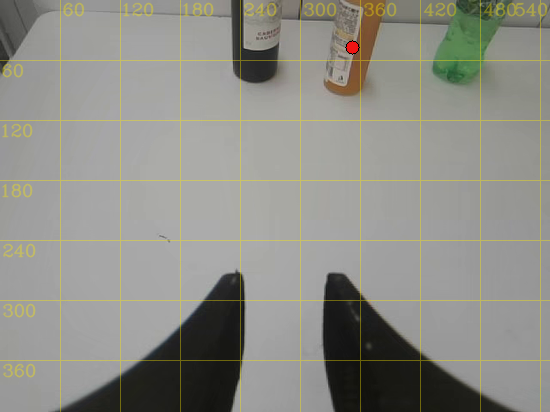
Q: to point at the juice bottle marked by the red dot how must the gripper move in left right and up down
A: Right by 80 millimeters, then up by 60 millimeters.
